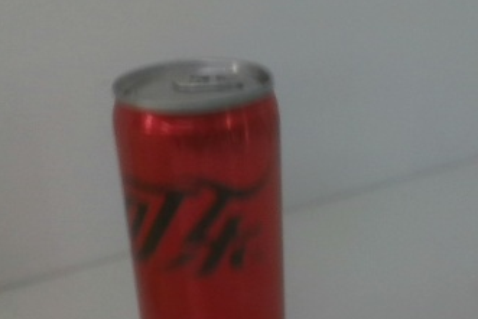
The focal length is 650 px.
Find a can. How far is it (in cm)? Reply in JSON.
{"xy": [202, 248], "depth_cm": 21.2}
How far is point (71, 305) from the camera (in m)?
0.373
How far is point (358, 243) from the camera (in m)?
0.433
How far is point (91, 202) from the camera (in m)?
0.387
